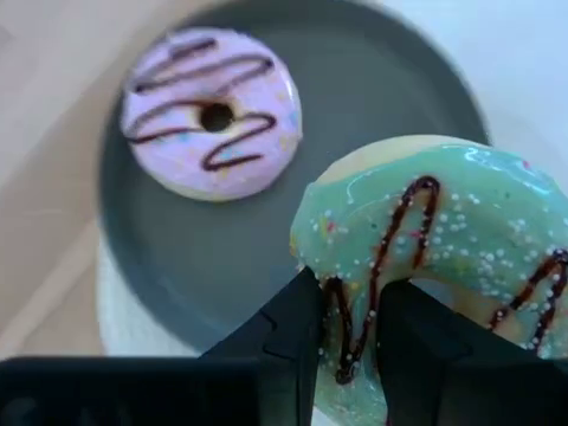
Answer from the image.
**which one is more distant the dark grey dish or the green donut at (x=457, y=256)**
the dark grey dish

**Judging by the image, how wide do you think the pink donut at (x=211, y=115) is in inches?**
3.1 inches

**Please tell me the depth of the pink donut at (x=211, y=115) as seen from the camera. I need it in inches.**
7.0 inches

